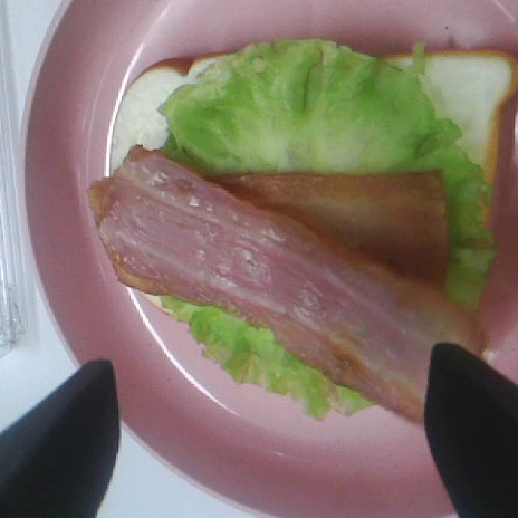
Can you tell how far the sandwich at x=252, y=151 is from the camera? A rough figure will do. 17 centimetres.
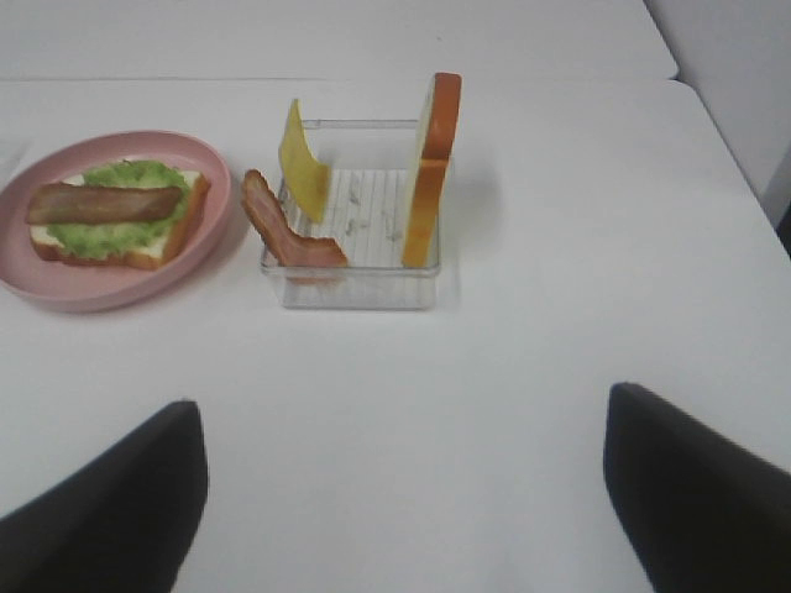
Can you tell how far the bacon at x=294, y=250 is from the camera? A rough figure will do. 47 centimetres.
